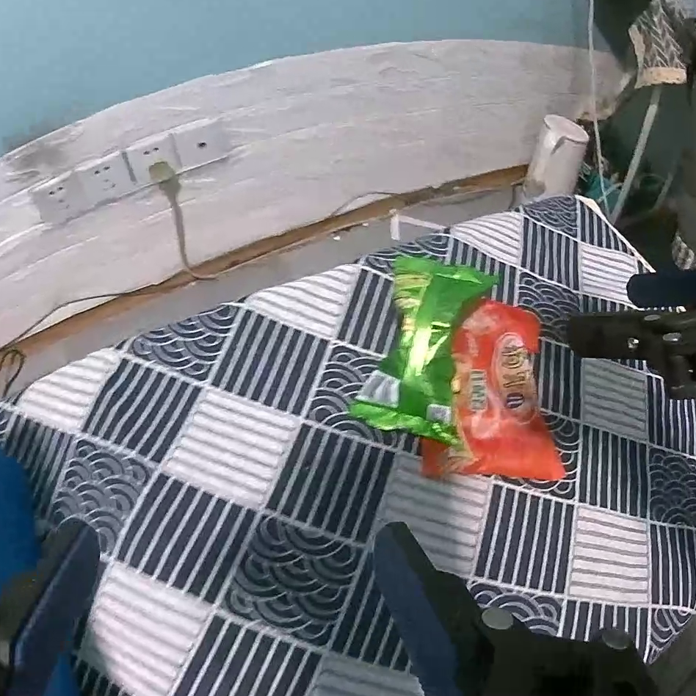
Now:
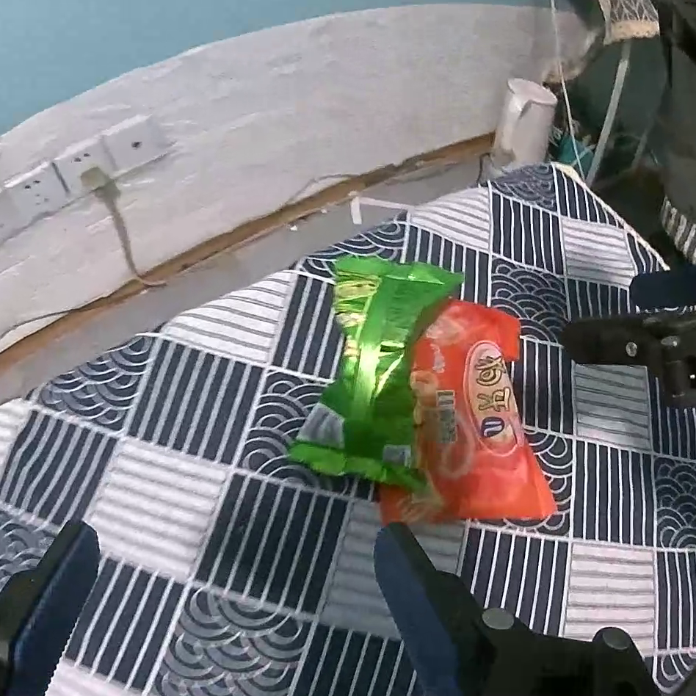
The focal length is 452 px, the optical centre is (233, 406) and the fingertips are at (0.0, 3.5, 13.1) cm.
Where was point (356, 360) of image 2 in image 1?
[411, 334]
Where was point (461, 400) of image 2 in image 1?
[490, 378]
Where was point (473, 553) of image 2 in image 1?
[495, 507]
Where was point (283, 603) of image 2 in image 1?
[340, 533]
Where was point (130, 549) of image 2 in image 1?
[209, 480]
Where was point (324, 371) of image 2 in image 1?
[379, 347]
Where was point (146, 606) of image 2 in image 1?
[221, 529]
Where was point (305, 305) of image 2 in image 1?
[366, 293]
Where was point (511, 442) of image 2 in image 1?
[529, 413]
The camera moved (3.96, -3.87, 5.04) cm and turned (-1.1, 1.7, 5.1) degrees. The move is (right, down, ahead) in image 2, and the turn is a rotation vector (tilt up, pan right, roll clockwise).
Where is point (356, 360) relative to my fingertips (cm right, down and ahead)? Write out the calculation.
Match in image 1: (411, 334)
Lens distortion: too large to triangulate
Depth by eye ≈ 23.1 cm
Right of the camera ≈ 6.5 cm
Down from the camera ≈ -2.4 cm
Offset = (right, down, depth) − fingertips = (6.5, -2.4, 23.1) − (0.0, 3.5, 13.1) = (6.5, -5.9, 10.0) cm
Would closing now pinch that exact spot? no
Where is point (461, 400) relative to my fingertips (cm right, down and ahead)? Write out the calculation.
Match in image 1: (490, 378)
Lens distortion: too large to triangulate
Depth by eye ≈ 24.5 cm
Right of the camera ≈ 13.6 cm
Down from the camera ≈ -0.4 cm
Offset = (right, down, depth) − fingertips = (13.6, -0.4, 24.5) − (0.0, 3.5, 13.1) = (13.6, -3.9, 11.4) cm
Would closing now pinch that exact spot? no
